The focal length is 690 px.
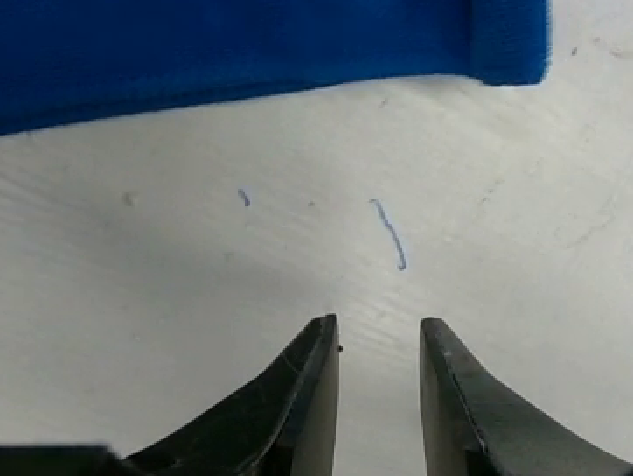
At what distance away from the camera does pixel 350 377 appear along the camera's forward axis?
0.706 feet

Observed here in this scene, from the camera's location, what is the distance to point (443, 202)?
0.208 metres

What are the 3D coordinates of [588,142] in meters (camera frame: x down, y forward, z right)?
(-0.030, 0.209, 0.085)

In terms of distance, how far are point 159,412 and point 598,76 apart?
0.168 meters

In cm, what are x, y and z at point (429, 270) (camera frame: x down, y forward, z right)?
(1.0, 21.1, 3.5)

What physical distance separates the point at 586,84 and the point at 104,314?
0.522 ft

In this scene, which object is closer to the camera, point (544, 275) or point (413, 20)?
point (413, 20)

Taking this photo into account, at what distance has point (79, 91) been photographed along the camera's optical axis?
0.609ft

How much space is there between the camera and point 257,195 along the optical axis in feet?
0.658

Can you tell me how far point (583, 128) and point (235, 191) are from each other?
0.108 metres

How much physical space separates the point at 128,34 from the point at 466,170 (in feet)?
0.332

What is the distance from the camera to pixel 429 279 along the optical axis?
8.34 inches

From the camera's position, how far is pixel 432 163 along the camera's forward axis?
205 mm

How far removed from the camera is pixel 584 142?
209mm

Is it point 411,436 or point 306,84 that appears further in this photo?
point 411,436

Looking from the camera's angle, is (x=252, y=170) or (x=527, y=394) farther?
(x=527, y=394)

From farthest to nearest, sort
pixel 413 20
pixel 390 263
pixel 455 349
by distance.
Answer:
1. pixel 390 263
2. pixel 413 20
3. pixel 455 349

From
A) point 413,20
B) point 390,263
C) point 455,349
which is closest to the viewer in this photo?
point 455,349

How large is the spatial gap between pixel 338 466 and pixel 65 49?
5.74 inches

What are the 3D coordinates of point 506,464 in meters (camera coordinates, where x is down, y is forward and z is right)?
(0.024, 0.072, 0.020)

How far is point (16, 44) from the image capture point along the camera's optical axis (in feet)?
0.588

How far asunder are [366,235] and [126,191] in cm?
6.9

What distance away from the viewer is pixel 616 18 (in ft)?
0.665
